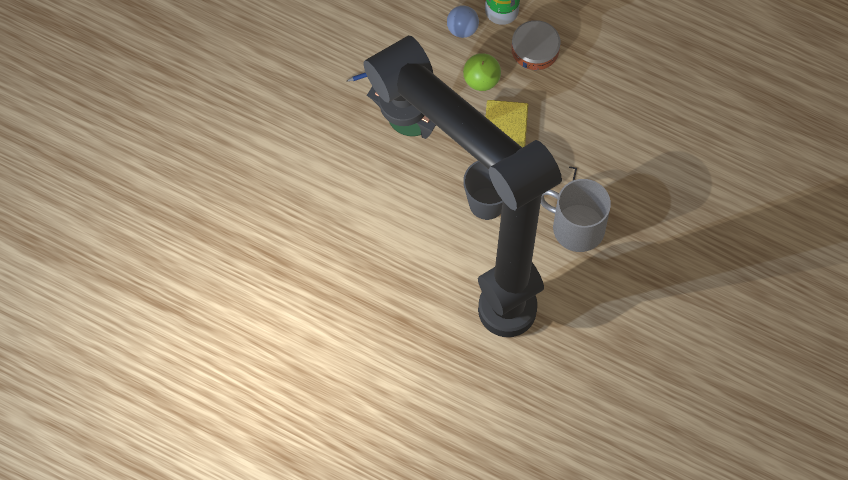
For a 0.05 m opening, is the mug @ (579,214) narrow enough? Answer yes or no.
No
How much is the width of the can @ (535,45)? Reply in plain English.
I'd put it at 0.08 m.
what depth is the mug @ (579,214) at
Reply in plain English.
Maybe 4.38 m.
